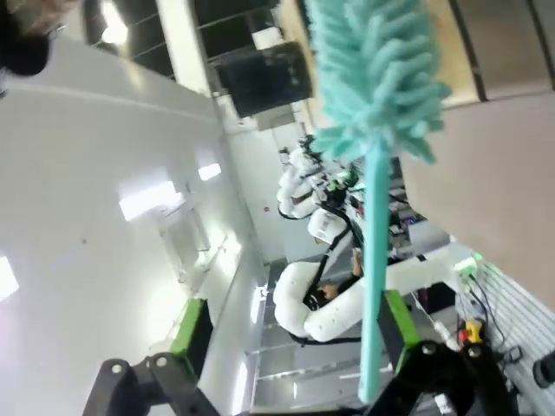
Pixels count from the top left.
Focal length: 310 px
From where this photo was taken, how far away is the spot at (179,134), in m?

4.03m.

The spot at (199,91) is how far from the camera, in m?

5.87m.

If I'm looking through this camera, how far away is the spot at (68,82), in m?

1.87m.

The spot at (106,103) is less than 5.3m from camera, true?

Yes.

Find the depth of the spot at (95,59). I need it in m.

2.27m.

